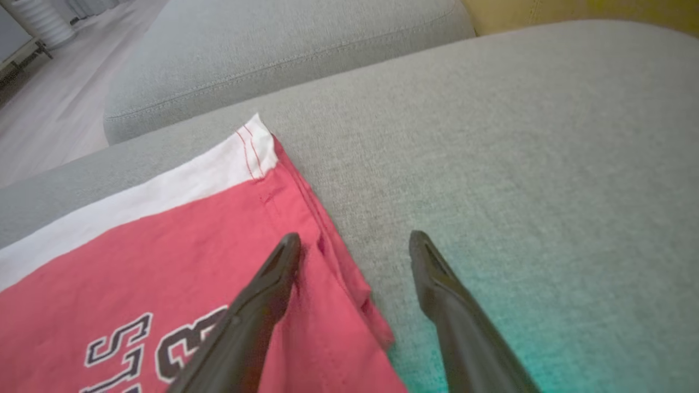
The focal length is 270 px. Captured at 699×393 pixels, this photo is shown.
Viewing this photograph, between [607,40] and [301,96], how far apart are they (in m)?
0.23

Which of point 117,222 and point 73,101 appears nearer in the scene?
point 117,222

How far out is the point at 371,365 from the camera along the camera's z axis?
0.08m

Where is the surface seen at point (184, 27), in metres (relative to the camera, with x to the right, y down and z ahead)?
(-0.248, -0.286, 0.391)

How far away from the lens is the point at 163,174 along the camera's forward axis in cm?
15.6

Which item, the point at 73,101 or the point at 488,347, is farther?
the point at 73,101

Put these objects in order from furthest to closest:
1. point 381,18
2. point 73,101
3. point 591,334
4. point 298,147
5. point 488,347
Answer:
1. point 73,101
2. point 381,18
3. point 298,147
4. point 591,334
5. point 488,347

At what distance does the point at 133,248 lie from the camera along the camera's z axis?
0.12 m

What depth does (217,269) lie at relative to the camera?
0.11 m

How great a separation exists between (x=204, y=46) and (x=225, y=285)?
1.257 feet

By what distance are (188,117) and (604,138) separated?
0.41 m

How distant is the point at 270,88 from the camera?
0.34 meters

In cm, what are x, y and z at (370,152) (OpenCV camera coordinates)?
(1.1, -3.6, 14.6)

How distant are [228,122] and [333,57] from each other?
0.19 m

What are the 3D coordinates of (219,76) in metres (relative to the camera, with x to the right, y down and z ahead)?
(-0.164, -0.178, 0.334)

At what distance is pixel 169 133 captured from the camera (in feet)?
0.69

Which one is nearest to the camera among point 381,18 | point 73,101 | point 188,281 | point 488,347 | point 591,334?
point 488,347

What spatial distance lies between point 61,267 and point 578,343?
8.47 inches

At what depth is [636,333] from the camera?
0.263ft

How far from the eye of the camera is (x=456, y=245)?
10.6cm

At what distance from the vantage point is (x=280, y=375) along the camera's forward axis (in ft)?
0.27

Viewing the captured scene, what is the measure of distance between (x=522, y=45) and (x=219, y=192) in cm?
23.4
